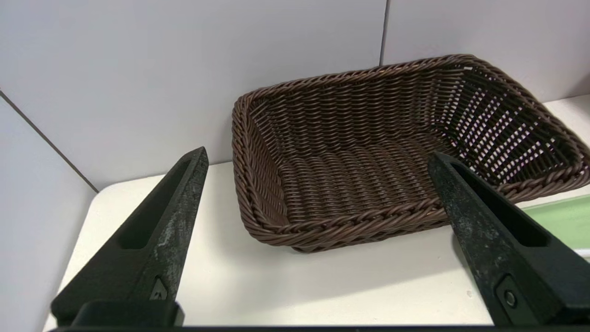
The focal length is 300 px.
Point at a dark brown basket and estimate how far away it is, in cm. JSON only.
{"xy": [339, 133], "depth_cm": 38.3}
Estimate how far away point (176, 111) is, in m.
0.36
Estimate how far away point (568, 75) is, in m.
0.41
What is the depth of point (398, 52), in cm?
34.9
